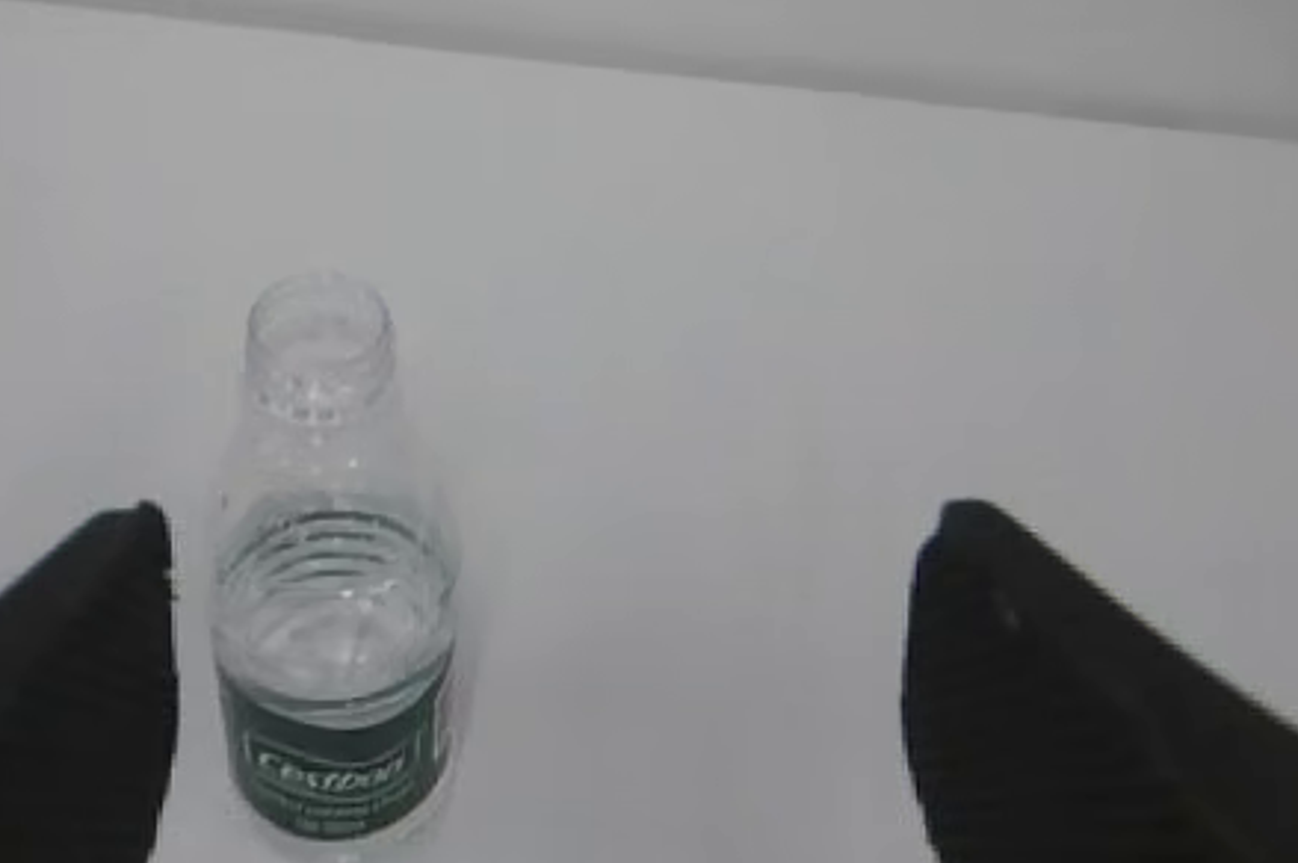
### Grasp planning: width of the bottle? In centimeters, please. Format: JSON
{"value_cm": 5.3}

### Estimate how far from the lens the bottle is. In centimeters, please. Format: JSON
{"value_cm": 31.3}

